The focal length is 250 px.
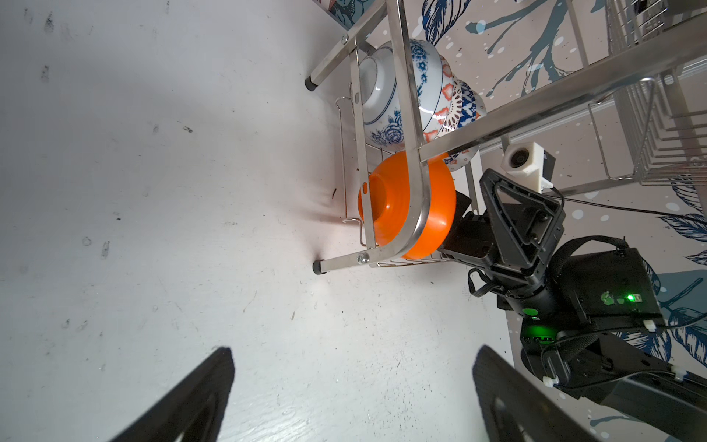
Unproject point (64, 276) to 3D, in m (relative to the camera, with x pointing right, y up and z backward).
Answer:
(-0.183, -0.036, -0.157)

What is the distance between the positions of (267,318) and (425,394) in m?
0.293

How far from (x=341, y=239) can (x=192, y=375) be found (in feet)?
0.825

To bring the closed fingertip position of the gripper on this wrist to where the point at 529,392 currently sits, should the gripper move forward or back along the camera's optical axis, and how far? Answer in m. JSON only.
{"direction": "back", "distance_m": 0.024}

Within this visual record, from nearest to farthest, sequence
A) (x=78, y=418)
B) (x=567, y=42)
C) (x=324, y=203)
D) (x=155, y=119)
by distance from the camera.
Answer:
(x=78, y=418) → (x=155, y=119) → (x=324, y=203) → (x=567, y=42)

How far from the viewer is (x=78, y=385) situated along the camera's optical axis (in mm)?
153

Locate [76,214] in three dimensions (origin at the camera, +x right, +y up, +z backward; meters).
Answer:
(-0.184, 0.001, -0.166)

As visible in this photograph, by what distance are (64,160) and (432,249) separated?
11.18 inches

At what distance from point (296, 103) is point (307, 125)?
2.9 centimetres

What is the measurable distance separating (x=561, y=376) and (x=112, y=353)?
400mm

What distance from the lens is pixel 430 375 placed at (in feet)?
1.314

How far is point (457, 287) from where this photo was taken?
0.525 meters

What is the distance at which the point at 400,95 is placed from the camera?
212mm

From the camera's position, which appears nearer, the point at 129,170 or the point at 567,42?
the point at 129,170

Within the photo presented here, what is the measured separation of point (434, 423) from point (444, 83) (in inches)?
17.71

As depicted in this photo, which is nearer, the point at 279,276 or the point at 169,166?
the point at 169,166

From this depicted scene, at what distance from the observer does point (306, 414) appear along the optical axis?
248 mm

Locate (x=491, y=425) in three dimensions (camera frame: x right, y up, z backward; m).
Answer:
(0.047, -0.067, -0.084)

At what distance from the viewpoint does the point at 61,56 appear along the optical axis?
0.175m

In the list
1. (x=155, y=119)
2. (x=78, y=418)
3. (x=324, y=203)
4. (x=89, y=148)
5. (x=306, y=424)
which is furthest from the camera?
(x=324, y=203)

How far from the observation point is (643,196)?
22.71 inches

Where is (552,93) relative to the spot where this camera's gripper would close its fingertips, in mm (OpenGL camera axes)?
(112, 114, -43)

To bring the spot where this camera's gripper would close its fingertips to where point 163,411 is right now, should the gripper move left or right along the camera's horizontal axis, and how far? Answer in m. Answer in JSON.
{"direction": "left", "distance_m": 0.048}

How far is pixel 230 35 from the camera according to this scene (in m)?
0.270

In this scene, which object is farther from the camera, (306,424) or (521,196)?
(306,424)

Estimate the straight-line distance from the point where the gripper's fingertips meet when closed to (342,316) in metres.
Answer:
0.219

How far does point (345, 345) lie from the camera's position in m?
0.297
